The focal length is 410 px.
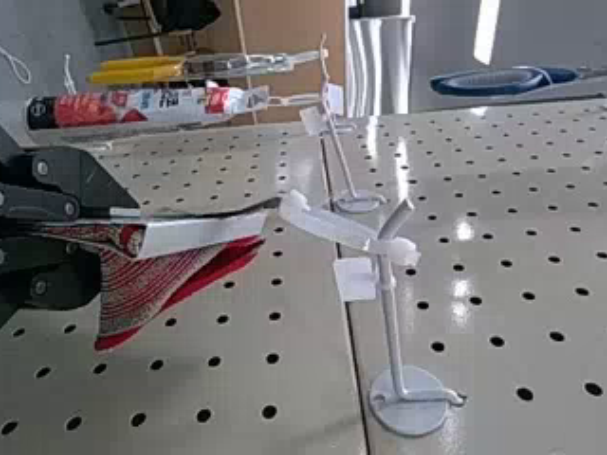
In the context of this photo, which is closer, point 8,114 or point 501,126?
point 8,114

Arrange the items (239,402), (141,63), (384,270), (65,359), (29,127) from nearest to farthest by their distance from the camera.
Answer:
(384,270)
(239,402)
(65,359)
(29,127)
(141,63)

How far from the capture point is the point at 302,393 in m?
0.187

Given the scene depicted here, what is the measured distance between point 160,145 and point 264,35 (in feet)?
3.991

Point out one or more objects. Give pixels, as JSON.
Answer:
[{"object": "gloves", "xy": [171, 272]}, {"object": "white plastic hook", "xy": [389, 285]}]

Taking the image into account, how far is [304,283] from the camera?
0.250 m

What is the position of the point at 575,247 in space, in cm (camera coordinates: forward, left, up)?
(25.9, -17.2, -1.3)

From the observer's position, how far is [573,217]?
287 mm

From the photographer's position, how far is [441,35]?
6.028 ft

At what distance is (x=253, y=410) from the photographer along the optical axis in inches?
7.14

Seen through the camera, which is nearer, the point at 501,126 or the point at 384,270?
the point at 384,270

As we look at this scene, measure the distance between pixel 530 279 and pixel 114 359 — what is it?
0.763 feet

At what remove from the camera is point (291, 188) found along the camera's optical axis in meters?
0.361

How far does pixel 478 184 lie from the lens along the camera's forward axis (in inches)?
13.28

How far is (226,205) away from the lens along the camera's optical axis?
343mm

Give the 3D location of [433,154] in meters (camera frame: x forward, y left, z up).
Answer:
(0.395, -0.125, 0.070)

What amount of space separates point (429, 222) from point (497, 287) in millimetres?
75

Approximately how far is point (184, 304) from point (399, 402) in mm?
132
